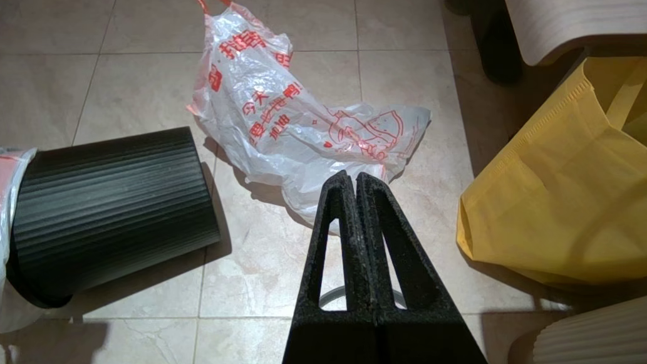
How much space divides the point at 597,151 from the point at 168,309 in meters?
0.661

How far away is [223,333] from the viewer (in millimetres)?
657

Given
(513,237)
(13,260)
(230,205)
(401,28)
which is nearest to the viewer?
(13,260)

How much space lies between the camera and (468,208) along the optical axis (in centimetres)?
70.1

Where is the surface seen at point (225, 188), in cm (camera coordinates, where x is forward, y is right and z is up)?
(77.3, -18.6, -1.3)

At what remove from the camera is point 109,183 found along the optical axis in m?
0.558

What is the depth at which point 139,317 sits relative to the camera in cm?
66.8

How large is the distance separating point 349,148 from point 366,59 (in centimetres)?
31.0

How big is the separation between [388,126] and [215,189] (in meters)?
0.347

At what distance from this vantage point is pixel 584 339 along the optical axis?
18.81 inches

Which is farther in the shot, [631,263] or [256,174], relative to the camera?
[256,174]

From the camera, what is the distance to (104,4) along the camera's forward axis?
0.972 m

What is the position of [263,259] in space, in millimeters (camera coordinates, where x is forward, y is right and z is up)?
(714, -107, -138)

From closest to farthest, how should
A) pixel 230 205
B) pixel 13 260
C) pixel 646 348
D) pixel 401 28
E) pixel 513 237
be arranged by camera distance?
1. pixel 646 348
2. pixel 13 260
3. pixel 513 237
4. pixel 230 205
5. pixel 401 28

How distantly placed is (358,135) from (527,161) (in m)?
0.272

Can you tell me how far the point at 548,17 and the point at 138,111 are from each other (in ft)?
2.431

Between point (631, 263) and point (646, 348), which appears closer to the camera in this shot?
point (646, 348)

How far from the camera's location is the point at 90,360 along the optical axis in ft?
2.092

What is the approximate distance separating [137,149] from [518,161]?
21.33 inches

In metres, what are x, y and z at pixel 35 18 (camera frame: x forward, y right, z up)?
(0.953, -0.667, 0.378)

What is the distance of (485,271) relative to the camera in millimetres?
703

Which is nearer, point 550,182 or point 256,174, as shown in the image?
point 550,182

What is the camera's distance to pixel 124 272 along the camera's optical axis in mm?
578
